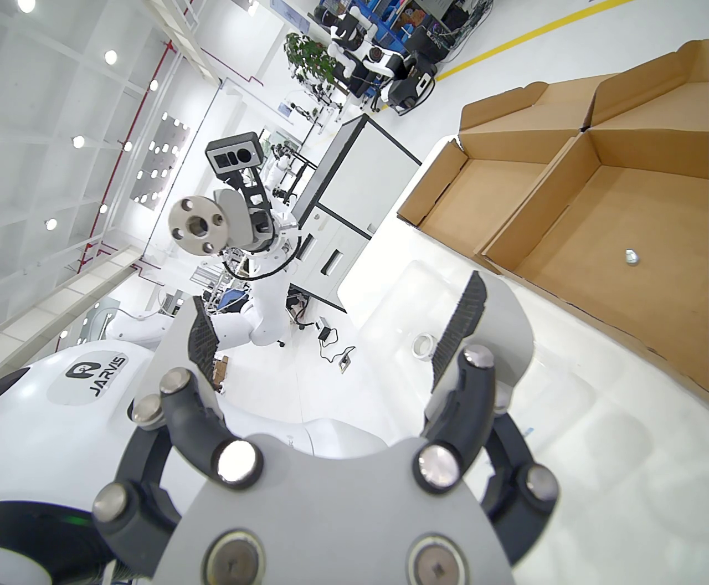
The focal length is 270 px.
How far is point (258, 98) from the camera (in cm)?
413.9
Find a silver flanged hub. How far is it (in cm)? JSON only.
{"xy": [198, 222], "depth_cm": 24.6}
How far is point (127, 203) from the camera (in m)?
4.889
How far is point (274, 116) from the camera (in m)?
4.216
